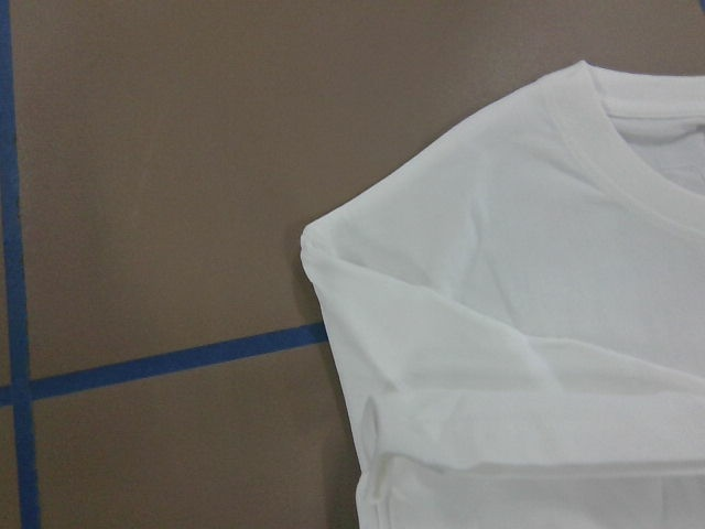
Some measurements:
Pixel (336, 299) has a depth from the camera of 0.242m.
From where the picture was taken, pixel (540, 365) is about 0.234m away.
In this image, the depth of pixel (628, 194) is roughly 0.257m.
In the comparison between pixel (316, 140) and pixel (329, 457), the closer to the camera is pixel (329, 457).
